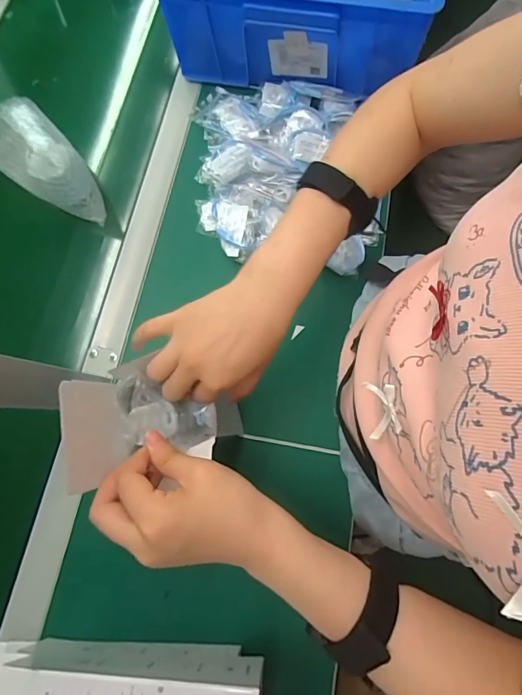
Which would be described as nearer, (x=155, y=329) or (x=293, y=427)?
(x=155, y=329)

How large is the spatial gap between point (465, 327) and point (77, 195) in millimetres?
482

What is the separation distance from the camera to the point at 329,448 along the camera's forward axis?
508 millimetres

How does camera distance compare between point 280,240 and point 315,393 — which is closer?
point 280,240

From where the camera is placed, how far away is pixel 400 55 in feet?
1.656

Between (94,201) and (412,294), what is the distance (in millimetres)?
431

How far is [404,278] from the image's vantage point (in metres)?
0.342

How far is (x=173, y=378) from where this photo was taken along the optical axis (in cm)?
33.3

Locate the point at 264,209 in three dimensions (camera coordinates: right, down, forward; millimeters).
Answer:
(6, -178, 525)

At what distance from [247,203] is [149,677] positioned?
46.3cm

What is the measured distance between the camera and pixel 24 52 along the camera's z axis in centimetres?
76.9

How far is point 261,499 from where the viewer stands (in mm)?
304

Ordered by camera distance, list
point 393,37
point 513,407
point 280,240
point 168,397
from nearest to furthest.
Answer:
point 513,407 → point 280,240 → point 168,397 → point 393,37

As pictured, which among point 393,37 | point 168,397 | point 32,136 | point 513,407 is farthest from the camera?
point 32,136

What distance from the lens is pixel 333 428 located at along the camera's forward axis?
51.5cm

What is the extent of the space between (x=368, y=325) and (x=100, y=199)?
16.10 inches

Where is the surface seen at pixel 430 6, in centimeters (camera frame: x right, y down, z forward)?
(18.9, -38.0, 40.7)

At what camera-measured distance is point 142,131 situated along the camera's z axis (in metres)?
0.614

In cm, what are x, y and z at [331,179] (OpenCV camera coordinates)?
(5.3, -12.7, 30.1)

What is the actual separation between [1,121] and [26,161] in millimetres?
88

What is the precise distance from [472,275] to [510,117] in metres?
0.130

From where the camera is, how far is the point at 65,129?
0.886 m
